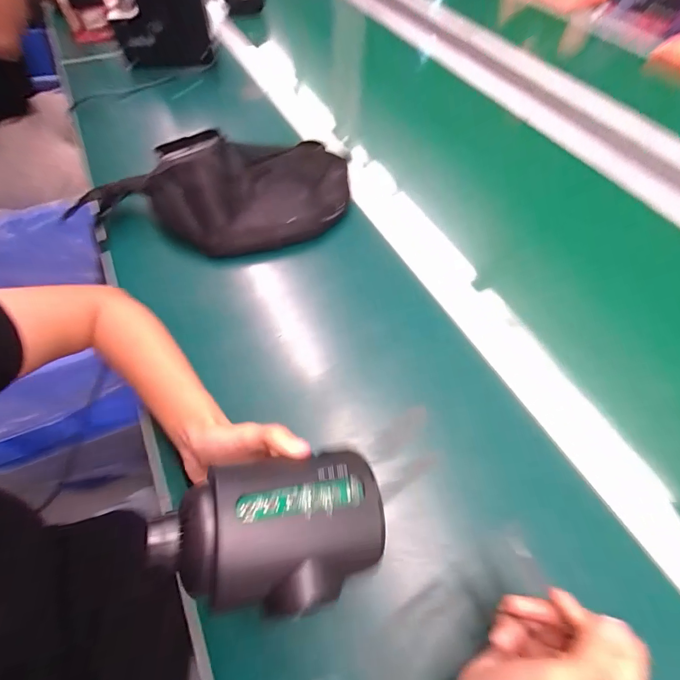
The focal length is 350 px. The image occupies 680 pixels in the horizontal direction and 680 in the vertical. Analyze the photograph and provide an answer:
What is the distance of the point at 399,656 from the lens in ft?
0.808

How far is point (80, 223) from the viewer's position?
0.744 meters

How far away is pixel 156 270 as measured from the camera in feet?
1.477

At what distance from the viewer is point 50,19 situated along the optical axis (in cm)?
81.6

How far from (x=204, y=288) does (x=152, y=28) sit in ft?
1.938

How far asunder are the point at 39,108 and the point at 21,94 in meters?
0.064

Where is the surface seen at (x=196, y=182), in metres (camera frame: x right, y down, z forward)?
(-0.175, -0.192, 0.422)

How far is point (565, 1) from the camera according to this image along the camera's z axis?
1.205 meters

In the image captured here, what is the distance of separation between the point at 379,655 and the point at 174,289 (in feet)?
1.370

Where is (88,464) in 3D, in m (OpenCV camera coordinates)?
(-0.610, 0.302, 0.841)

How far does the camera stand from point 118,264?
45.7cm

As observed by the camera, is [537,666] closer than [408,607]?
Yes

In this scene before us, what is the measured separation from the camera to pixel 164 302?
16.86 inches

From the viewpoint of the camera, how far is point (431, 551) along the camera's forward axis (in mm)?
290

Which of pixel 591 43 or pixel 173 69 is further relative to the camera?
pixel 591 43

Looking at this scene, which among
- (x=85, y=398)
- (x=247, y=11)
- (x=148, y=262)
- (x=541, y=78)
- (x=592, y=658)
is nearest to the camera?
(x=592, y=658)

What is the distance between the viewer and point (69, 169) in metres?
0.869

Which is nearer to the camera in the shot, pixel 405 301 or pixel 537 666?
pixel 537 666

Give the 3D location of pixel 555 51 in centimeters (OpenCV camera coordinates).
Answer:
(86.1, -115.1, 138.2)

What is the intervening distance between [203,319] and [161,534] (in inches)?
10.89

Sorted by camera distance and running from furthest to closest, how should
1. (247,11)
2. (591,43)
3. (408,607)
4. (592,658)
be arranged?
(591,43) > (247,11) > (408,607) > (592,658)

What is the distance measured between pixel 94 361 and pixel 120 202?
261 mm

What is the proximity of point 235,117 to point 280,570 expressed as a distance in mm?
765
